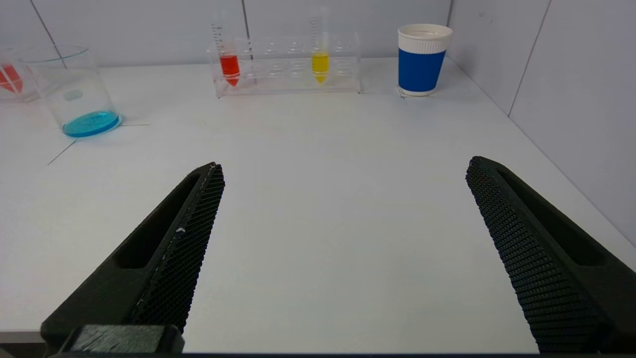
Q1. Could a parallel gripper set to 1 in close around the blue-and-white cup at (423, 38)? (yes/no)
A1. No

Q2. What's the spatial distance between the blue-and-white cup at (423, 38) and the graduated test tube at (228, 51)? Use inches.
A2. 11.7

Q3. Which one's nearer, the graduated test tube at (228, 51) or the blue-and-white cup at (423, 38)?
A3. blue-and-white cup

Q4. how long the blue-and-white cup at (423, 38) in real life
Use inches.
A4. 4.2

